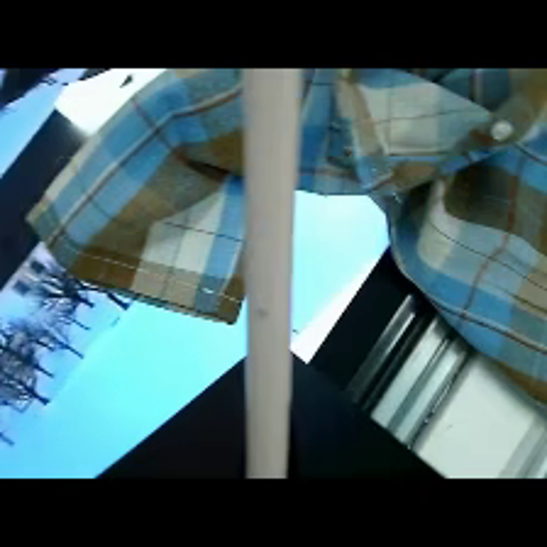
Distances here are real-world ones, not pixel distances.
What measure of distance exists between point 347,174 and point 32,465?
1.007 ft

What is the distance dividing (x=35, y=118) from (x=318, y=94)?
0.202 m

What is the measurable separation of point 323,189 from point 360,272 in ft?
0.220

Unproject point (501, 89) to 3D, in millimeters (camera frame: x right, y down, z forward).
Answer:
(167, -131, 396)

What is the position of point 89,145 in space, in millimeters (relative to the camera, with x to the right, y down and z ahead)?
(-114, -95, 404)

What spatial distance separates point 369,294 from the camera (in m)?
0.435

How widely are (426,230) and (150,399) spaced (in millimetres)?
235

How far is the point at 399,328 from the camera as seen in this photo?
436mm

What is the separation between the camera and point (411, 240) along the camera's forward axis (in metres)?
0.430

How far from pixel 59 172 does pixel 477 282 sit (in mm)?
313

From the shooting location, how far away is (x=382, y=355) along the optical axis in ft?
1.426

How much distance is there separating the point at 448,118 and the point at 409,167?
4.0cm

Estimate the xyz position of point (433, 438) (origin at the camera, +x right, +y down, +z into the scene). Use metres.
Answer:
(0.133, 0.116, 0.436)

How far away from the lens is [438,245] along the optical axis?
42.8 cm

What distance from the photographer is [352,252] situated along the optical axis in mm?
436

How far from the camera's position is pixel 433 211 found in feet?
1.401

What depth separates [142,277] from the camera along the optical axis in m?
0.424

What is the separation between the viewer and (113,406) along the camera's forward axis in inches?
16.60
